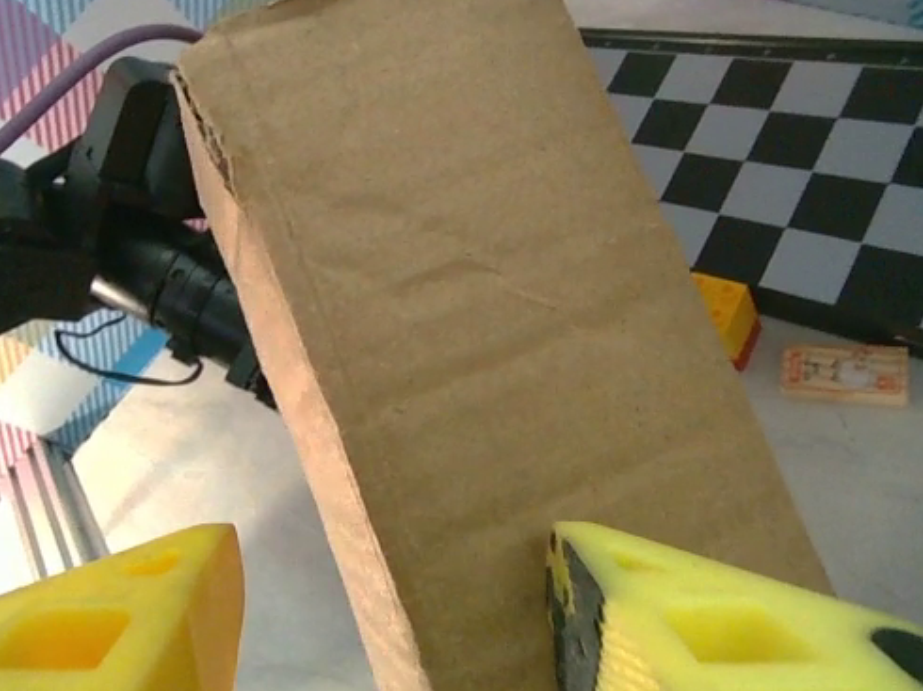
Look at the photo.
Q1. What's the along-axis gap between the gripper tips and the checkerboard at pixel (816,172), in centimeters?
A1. about 35.3 centimeters

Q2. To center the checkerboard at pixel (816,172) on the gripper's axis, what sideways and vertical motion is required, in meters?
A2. right by 0.256 meters; down by 0.061 meters

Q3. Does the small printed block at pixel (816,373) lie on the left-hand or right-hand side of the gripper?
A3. right

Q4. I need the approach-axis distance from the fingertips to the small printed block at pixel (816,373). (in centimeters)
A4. about 27.9 centimeters

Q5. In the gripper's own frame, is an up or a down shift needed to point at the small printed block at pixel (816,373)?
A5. down

